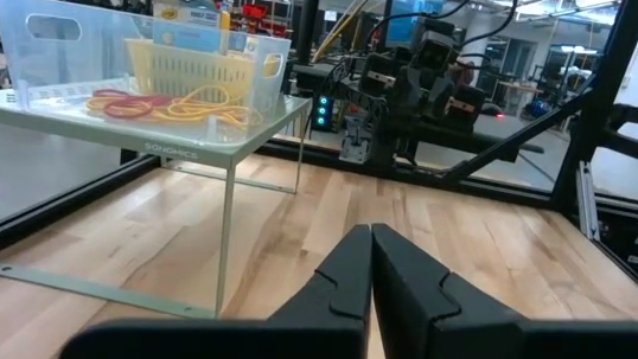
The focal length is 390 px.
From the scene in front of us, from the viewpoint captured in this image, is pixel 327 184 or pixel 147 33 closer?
pixel 147 33

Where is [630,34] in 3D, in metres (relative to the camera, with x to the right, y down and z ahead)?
(0.536, -0.249, 0.624)

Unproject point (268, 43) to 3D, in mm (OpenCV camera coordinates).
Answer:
(-44, -120, 337)

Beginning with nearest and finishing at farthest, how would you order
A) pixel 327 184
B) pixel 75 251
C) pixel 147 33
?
pixel 147 33 → pixel 75 251 → pixel 327 184

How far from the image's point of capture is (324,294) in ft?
0.215

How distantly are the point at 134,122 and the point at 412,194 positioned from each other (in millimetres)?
509

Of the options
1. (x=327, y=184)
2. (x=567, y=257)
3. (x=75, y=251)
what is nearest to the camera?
(x=75, y=251)

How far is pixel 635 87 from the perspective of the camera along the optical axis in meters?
3.467

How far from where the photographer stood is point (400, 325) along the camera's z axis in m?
0.076

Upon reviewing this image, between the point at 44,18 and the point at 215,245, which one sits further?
the point at 215,245

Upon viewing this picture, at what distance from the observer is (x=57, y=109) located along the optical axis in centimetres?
31.2

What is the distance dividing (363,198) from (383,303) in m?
0.568

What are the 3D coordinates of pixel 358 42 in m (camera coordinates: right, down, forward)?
(0.137, -0.470, 1.297)

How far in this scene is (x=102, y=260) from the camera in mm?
394

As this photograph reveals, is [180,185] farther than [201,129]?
Yes

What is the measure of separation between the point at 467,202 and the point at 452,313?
69.9 centimetres

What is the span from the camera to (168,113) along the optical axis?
0.321 m

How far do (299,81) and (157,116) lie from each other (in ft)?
3.114

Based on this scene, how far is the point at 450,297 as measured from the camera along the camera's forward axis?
0.064 m

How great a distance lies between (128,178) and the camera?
573mm

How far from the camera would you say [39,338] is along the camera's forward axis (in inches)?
11.66

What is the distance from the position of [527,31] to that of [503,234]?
4520mm

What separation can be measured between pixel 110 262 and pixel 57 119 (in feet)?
0.528
